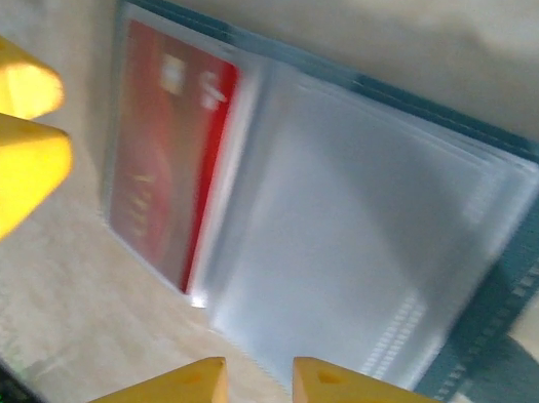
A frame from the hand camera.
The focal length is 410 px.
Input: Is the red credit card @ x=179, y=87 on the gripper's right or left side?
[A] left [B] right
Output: [A]
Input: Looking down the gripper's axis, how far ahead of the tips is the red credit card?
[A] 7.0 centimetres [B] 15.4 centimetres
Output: [A]
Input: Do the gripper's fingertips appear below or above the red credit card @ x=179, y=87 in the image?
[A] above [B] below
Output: [B]
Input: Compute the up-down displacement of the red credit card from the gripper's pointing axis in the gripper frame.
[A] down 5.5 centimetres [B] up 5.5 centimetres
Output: [B]
